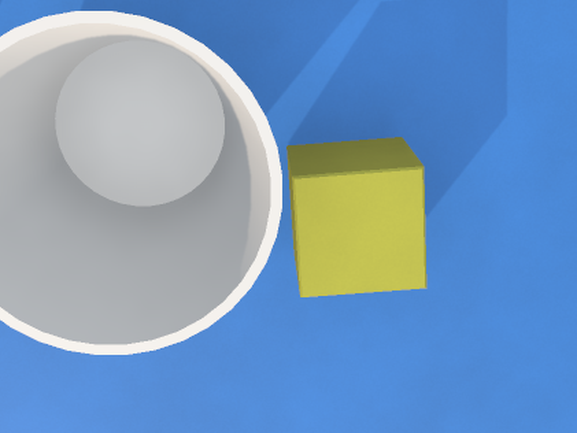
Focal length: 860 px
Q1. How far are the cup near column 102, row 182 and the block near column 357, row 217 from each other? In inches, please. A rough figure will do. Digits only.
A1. 4

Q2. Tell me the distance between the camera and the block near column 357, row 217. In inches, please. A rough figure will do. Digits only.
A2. 10

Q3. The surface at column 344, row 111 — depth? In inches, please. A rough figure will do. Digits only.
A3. 12

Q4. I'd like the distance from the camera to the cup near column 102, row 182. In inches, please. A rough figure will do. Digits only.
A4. 12

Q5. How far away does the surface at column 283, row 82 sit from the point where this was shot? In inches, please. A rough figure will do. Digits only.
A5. 11

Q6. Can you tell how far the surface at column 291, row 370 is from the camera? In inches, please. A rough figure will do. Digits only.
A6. 13

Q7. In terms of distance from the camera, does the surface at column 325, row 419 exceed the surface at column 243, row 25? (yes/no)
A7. yes

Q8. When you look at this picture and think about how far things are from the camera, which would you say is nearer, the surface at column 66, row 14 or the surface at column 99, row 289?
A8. surface at column 66, row 14

